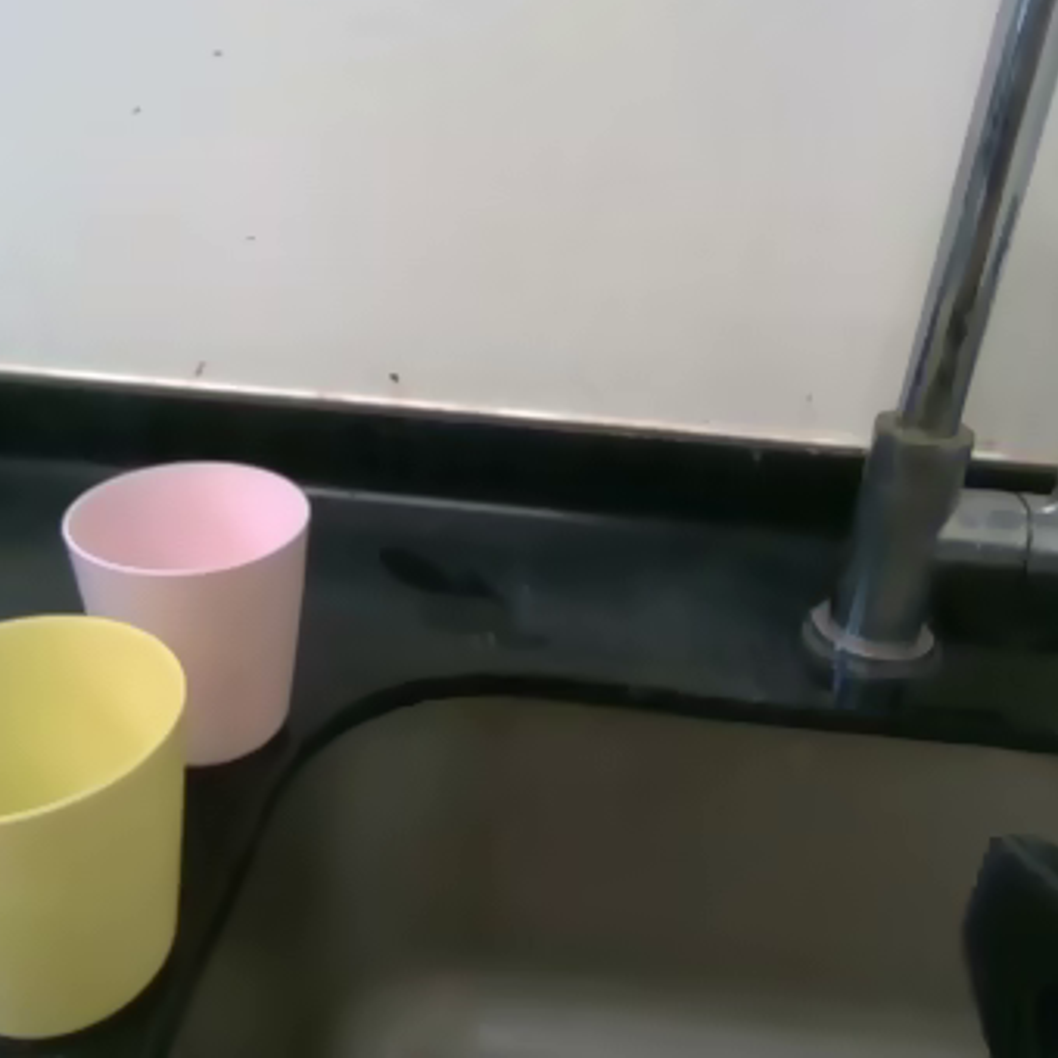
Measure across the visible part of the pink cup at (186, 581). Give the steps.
True size ≈ 10.2 cm
Opposite edges: (186, 465), (186, 760)
Apparent size = 760 − 465 = 295 px
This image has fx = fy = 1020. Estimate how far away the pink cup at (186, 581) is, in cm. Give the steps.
Distance = focal length × true size / apparent size = 1020 × 10.2 / 295 = 35.3 cm
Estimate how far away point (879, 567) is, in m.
0.399
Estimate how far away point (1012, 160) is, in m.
0.339
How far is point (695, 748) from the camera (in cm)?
38.7
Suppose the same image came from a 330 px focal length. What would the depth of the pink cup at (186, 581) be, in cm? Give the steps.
Distance = focal length × true size / apparent size = 330 × 10.2 / 295 = 11.4 cm
